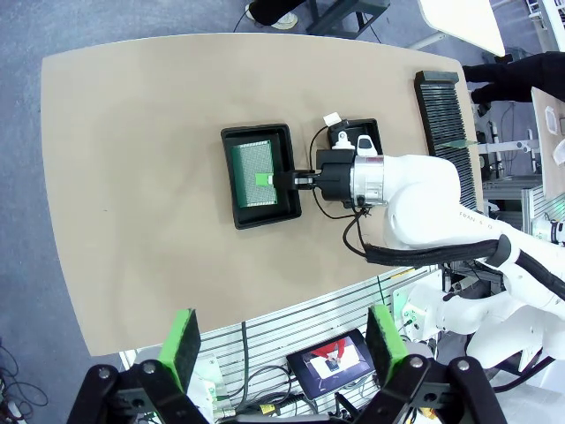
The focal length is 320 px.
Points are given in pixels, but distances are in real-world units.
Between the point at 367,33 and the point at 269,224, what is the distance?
5.960 feet

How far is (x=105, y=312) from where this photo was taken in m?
0.522

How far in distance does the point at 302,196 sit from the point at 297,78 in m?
0.260

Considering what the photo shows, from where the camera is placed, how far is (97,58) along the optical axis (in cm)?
48.2

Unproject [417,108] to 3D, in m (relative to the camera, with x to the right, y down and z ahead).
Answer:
(0.376, -0.301, 0.799)

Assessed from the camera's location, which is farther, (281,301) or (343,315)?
(343,315)

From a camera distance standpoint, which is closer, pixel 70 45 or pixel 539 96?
pixel 70 45

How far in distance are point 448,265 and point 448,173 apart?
1918 millimetres

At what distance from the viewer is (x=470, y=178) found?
2.901 ft

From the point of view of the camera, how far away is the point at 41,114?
0.447 m

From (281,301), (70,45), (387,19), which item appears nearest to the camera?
(281,301)

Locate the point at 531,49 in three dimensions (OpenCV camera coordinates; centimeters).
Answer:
(333.0, -223.8, 286.0)

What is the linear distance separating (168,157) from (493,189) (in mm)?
2041

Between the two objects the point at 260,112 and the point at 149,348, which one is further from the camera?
the point at 149,348

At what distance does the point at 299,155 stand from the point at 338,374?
58.9 centimetres

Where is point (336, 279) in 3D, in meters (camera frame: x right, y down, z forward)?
(0.126, 0.146, 0.720)

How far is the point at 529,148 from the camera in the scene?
1.322m

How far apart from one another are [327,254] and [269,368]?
379mm

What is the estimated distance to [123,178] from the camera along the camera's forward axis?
20.69 inches

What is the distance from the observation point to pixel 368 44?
0.723 meters

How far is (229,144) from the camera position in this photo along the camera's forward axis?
59.9 centimetres

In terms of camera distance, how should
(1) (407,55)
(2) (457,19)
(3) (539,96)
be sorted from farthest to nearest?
(3) (539,96) → (2) (457,19) → (1) (407,55)

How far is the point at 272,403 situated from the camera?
805mm
